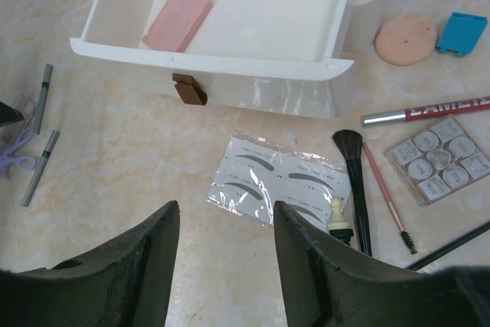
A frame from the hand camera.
Would taping a card over the right half of the image leave the blue block at pixel x=465, y=25 mostly uncovered?
[A] yes
[B] no
[B] no
Would turning the camera left reduce the error in centring the blue block at pixel x=465, y=25?
[A] no
[B] yes
[A] no
